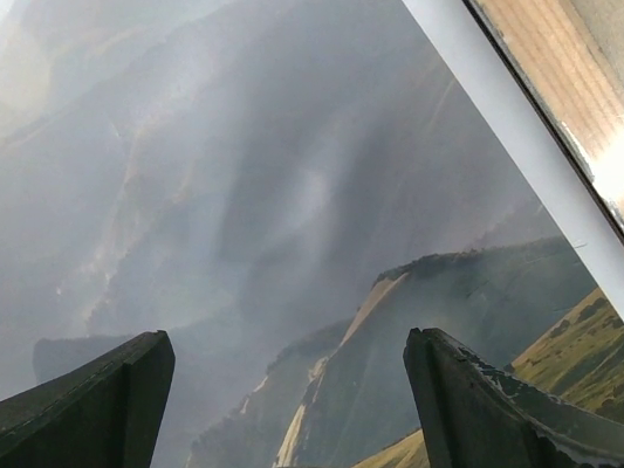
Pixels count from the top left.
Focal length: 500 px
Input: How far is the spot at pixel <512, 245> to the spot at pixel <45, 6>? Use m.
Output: 0.162 meters
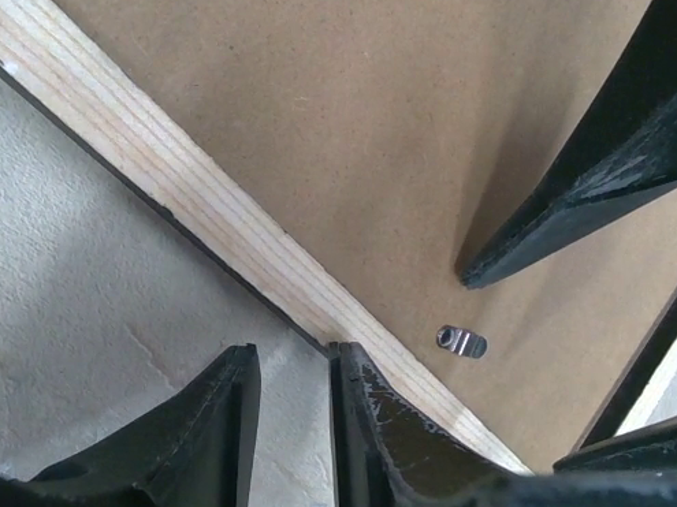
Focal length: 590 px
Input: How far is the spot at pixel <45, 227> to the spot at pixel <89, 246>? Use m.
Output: 0.010 meters
